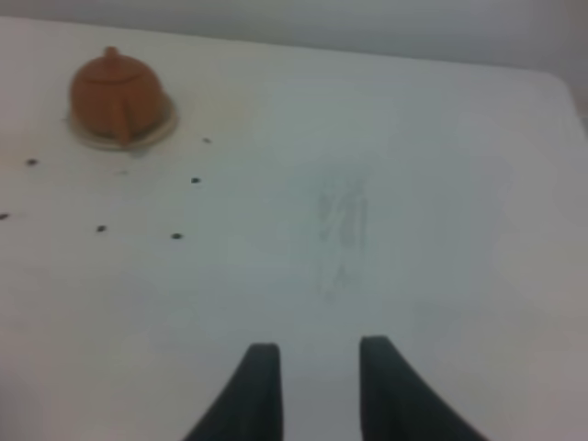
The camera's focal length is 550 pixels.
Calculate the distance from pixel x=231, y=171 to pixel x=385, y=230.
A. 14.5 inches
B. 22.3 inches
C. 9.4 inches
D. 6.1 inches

D

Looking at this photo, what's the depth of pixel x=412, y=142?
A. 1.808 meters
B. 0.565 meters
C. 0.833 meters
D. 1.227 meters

B

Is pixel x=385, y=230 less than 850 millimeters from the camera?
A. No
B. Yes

B

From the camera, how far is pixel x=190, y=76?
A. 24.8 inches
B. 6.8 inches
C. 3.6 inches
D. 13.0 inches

A

